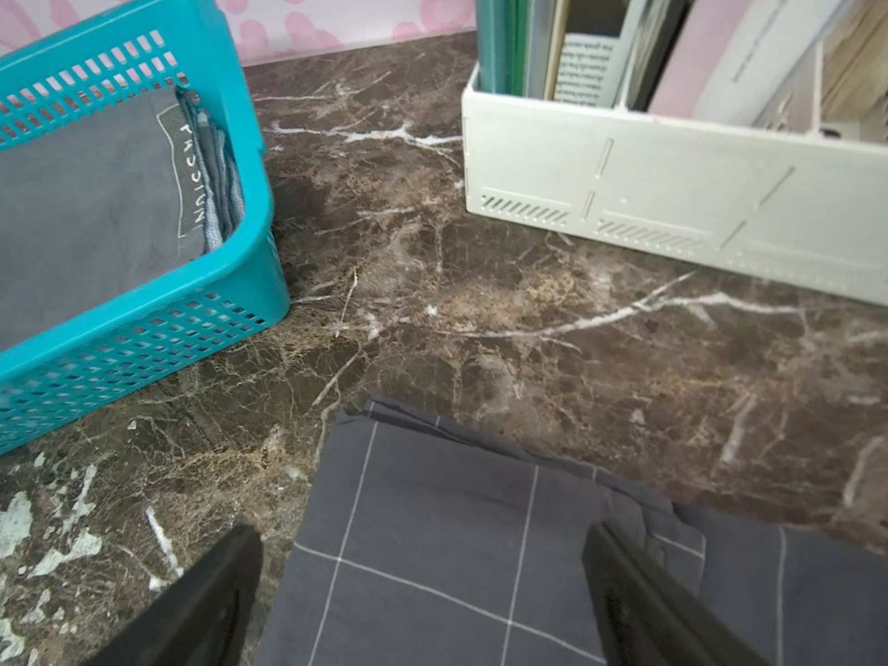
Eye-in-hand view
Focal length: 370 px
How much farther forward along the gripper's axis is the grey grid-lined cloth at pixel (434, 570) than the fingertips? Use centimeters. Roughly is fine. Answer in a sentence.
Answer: Along the gripper's pointing direction, the grey grid-lined cloth at pixel (434, 570) lies ahead of the fingertips by 7 cm.
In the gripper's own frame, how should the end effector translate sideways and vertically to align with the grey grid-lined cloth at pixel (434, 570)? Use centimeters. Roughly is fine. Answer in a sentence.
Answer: The in-plane displacement from the gripper axis to the grey grid-lined cloth at pixel (434, 570) amounts to 1 cm to the right and 11 cm down.
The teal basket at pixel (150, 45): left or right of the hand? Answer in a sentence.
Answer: The teal basket at pixel (150, 45) is positioned to the gripper's left.
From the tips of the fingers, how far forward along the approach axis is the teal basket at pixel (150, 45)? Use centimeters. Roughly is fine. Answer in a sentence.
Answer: Moving straight along its axis, the tool tip reaches the level of the teal basket at pixel (150, 45) after 28 cm.
